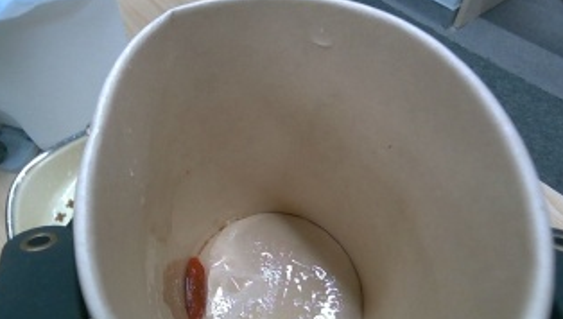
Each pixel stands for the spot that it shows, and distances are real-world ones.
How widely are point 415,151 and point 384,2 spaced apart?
5.635 feet

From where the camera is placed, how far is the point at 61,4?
31.7 cm

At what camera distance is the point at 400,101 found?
9.2 cm

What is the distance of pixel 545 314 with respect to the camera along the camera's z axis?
6.0cm

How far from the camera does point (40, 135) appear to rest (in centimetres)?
38.4

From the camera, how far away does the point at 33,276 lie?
5.9cm

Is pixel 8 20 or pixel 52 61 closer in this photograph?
pixel 8 20

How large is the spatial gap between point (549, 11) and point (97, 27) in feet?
5.86

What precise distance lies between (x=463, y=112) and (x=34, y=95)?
1.269 ft

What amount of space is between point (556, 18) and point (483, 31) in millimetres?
300

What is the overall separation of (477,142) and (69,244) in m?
0.08

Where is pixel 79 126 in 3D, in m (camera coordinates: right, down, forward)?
(-0.221, -0.036, 0.404)

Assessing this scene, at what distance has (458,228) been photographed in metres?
0.08

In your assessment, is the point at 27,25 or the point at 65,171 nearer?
the point at 27,25

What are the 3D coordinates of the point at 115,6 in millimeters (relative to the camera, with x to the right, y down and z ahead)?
(-181, -168, 401)

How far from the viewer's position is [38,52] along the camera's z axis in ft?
1.06

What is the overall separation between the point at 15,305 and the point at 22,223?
0.37m

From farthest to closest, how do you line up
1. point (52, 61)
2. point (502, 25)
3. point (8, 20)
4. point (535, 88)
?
point (502, 25) → point (535, 88) → point (52, 61) → point (8, 20)

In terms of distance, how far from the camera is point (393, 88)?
0.09 meters

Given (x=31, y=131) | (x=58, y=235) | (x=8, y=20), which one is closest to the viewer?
(x=58, y=235)

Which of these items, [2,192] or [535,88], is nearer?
[2,192]

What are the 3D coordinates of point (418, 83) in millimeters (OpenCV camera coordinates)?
(29, -17, 87)

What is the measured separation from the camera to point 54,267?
0.06 metres
